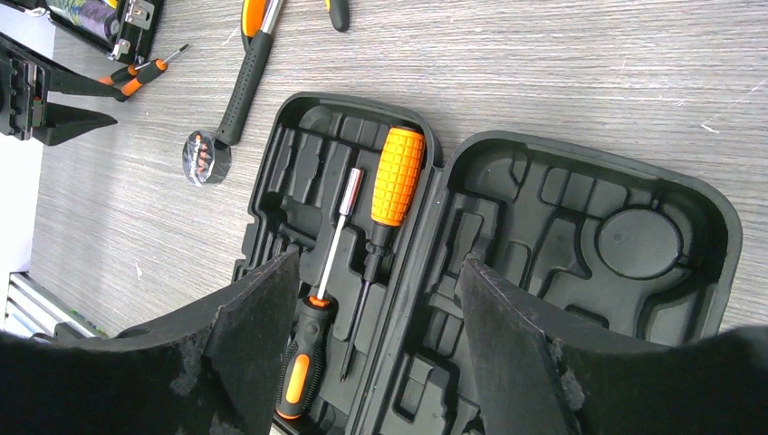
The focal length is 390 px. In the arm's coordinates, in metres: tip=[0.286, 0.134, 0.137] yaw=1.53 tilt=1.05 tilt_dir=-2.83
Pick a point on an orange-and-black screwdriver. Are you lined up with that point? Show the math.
Orange-and-black screwdriver: at (398, 171)
Going straight down, the gripper lands at: (480, 256)
Gap right in the image: about -0.040 m
Gap up in the image: about 0.053 m
Image right, in the arm's axes = (cos(yaw), sin(yaw)) = (cos(1.53), sin(1.53)) = (0.041, 0.999)
Image up, in the arm's axes = (-sin(yaw), cos(yaw)) = (-0.999, 0.041)
Move = gap right * image right + gap up * image up = -0.040 * (0.041, 0.999) + 0.053 * (-0.999, 0.041) = (-0.055, -0.038) m
New position = tip + move = (0.286, 0.134) + (-0.055, -0.038) = (0.231, 0.096) m
Length of the move = sqrt((-0.055)^2 + (-0.038)^2) = 0.067 m
Lined up (within 0.02 m)? 0.067 >= 0.02, so no
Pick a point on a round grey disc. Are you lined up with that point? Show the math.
Round grey disc: at (638, 236)
Going straight down, the gripper lands at: (480, 256)
Gap right in the image: about 0.088 m
Gap up in the image: about 0.012 m
Image right, in the arm's axes = (cos(yaw), sin(yaw)) = (cos(1.53), sin(1.53)) = (0.041, 0.999)
Image up, in the arm's axes = (-sin(yaw), cos(yaw)) = (-0.999, 0.041)
Move = gap right * image right + gap up * image up = 0.088 * (0.041, 0.999) + 0.012 * (-0.999, 0.041) = (-0.008, 0.088) m
New position = tip + move = (0.286, 0.134) + (-0.008, 0.088) = (0.278, 0.222) m
Length of the move = sqrt((-0.008)^2 + 0.088^2) = 0.088 m
Lined up (within 0.02 m)? 0.088 >= 0.02, so no
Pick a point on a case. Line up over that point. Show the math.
Case: at (606, 231)
Going straight down, the gripper lands at: (480, 256)
Gap right in the image: about 0.073 m
Gap up in the image: about 0.014 m
Image right, in the arm's axes = (cos(yaw), sin(yaw)) = (cos(1.53), sin(1.53)) = (0.041, 0.999)
Image up, in the arm's axes = (-sin(yaw), cos(yaw)) = (-0.999, 0.041)
Move = gap right * image right + gap up * image up = 0.073 * (0.041, 0.999) + 0.014 * (-0.999, 0.041) = (-0.011, 0.074) m
New position = tip + move = (0.286, 0.134) + (-0.011, 0.074) = (0.275, 0.208) m
Length of the move = sqrt((-0.011)^2 + 0.074^2) = 0.075 m
Already lined up (within 0.02 m)? 0.075 >= 0.02, so no
